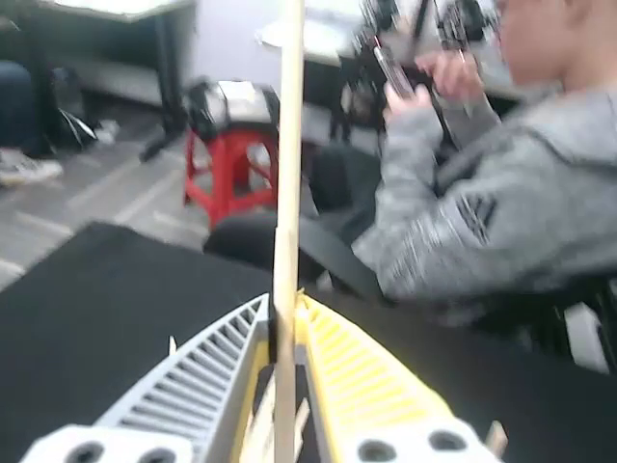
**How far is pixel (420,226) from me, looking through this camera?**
The depth is 61.0 cm.

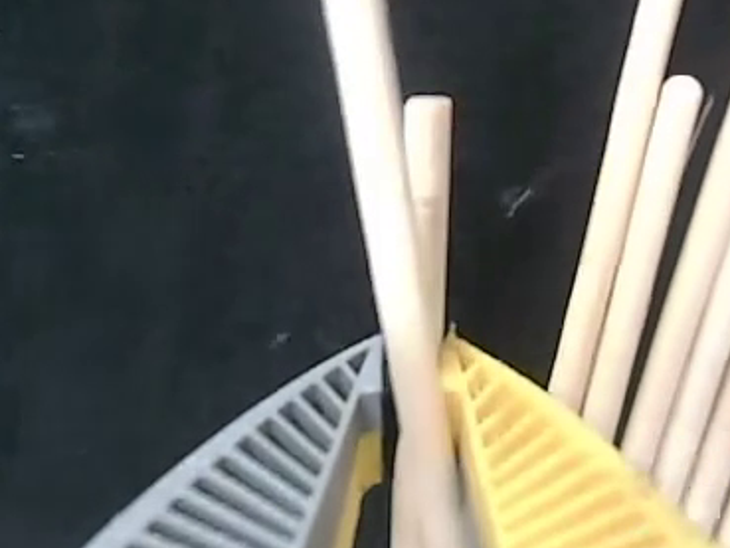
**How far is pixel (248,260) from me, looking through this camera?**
The depth is 13.9 cm.

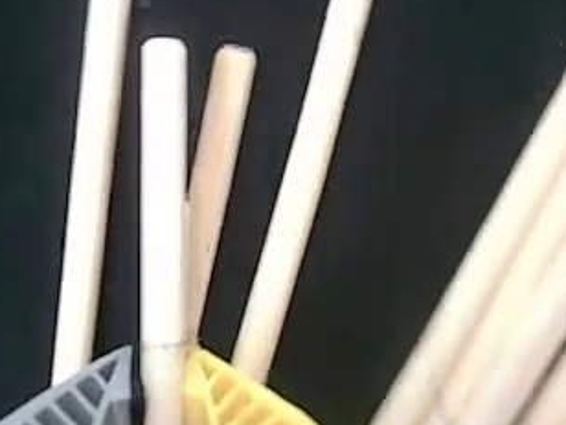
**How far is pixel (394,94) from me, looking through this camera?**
The depth is 12.9 cm.

